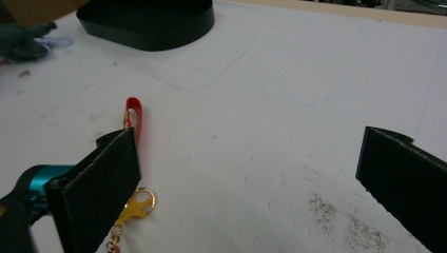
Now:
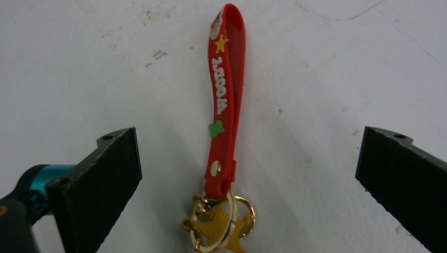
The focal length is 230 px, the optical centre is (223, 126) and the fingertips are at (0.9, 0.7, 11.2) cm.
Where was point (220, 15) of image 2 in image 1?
[126, 103]
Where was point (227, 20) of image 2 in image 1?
[133, 105]
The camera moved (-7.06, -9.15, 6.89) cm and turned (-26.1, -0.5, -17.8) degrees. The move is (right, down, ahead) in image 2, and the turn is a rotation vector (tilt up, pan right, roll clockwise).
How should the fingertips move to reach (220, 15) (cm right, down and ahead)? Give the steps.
Same point in image 1: (126, 103)
Lens distortion: small
Without the rotation = (126, 103) rotated by (26.1, 0.5, 17.8) degrees = (141, -52)
Shift in x = 141 - 220 = -79 px
Pixels from centre = 141 - 223 = -82 px
Depth = (focal length * move right - pixels from centre * move ahead) / shift = (230 * (-7.06) - (-82) * 6.89) / (-79) = (-1623.8 - (-564.98)) / (-79) = -1058.82 / (-79) = 13.4 cm
Right of the camera = (x - centre x) * depth / focal length = (220 - 223) * 13.4 / 230 = -0.2 cm
Down from the camera = (y - centre y) * depth / focal length = (15 - 126) * 13.4 / 230 = -6.5 cm
From the fingertips = (right, down, depth) - fingertips = (-0.2, -6.5, 13.4) - (0.9, 0.7, 11.2) = (-1.1, -7.2, 2.2) cm
Between the fingers? no
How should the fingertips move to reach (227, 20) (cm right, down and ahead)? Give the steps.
Same point in image 1: (133, 105)
Lens distortion: small
Without the rotation = (133, 105) rotated by (26.1, 0.5, 17.8) degrees = (149, -46)
Shift in x = 149 - 227 = -78 px
Pixels from centre = 149 - 223 = -74 px
Depth = (focal length * move right - pixels from centre * move ahead) / shift = (230 * (-7.06) - (-74) * 6.89) / (-78) = (-1623.8 - (-509.86)) / (-78) = -1113.94 / (-78) = 14.3 cm
Right of the camera = (x - centre x) * depth / focal length = (227 - 223) * 14.3 / 230 = 0.2 cm
Down from the camera = (y - centre y) * depth / focal length = (20 - 126) * 14.3 / 230 = -6.6 cm
From the fingertips = (right, down, depth) - fingertips = (0.2, -6.6, 14.3) - (0.9, 0.7, 11.2) = (-0.7, -7.3, 3.1) cm
Between the fingers? no
